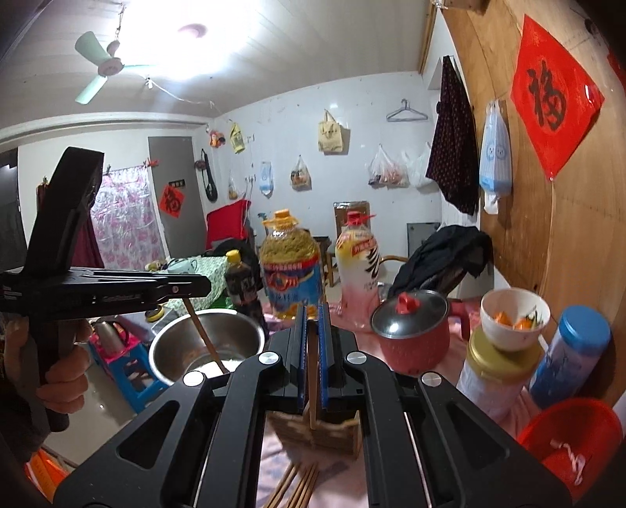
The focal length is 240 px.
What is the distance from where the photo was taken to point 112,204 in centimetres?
174.5

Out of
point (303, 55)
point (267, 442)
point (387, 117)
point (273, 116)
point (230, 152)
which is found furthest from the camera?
point (230, 152)

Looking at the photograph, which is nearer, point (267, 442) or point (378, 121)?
point (267, 442)

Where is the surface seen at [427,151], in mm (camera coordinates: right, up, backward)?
(1112, 970, -2026)

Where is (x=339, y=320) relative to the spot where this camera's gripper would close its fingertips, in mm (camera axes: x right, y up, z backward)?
(69, -156, -508)

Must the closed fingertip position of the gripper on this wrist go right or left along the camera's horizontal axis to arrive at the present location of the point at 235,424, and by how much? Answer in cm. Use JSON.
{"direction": "left", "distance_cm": 2.1}

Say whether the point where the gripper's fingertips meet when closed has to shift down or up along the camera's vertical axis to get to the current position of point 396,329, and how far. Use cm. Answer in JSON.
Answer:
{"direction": "down", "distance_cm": 11.3}

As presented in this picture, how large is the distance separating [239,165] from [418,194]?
2.156 metres

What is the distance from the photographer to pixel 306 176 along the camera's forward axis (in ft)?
8.447

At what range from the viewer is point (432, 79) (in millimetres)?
1466

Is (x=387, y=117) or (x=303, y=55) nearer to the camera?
(x=303, y=55)

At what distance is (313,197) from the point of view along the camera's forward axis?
2661 millimetres

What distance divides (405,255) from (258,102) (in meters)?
2.506

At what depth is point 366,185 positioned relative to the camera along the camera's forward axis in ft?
7.953

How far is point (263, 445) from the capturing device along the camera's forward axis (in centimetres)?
32.2

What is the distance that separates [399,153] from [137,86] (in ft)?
8.179

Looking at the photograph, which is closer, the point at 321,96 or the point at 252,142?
the point at 321,96

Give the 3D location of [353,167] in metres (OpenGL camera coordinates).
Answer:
(0.414, 0.868, -2.402)

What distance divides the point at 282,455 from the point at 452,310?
415mm

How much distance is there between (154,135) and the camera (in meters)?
2.192

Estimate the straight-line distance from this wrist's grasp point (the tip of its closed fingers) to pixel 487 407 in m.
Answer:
0.354

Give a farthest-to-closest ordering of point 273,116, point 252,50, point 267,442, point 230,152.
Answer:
point 230,152, point 273,116, point 252,50, point 267,442

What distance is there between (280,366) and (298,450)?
385 mm

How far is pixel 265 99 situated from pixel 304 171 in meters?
1.046

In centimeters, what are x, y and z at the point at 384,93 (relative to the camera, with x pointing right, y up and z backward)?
(72.3, 160.7, -200.8)

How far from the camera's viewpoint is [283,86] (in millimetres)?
2158

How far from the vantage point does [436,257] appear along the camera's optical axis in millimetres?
923
